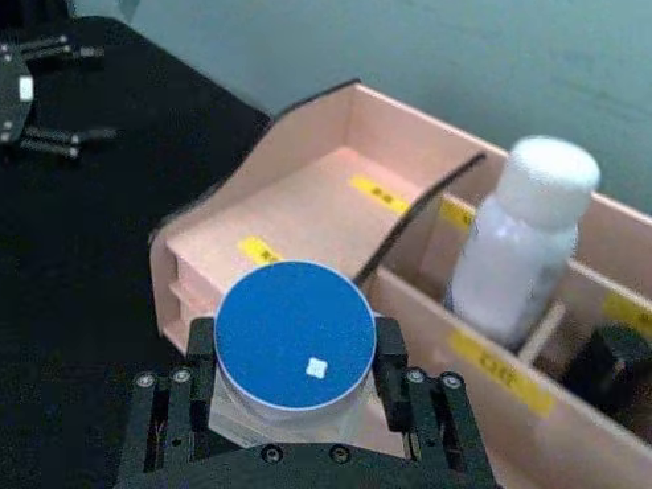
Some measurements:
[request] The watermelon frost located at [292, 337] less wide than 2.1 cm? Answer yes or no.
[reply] No.
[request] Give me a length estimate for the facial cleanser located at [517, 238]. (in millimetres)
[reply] 99 mm or so.
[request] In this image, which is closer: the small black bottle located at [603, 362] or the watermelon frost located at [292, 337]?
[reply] It's the watermelon frost.
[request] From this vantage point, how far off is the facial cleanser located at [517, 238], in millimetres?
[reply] That's 224 mm.
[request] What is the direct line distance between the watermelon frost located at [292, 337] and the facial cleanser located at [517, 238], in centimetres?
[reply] That's roughly 12.7 cm.
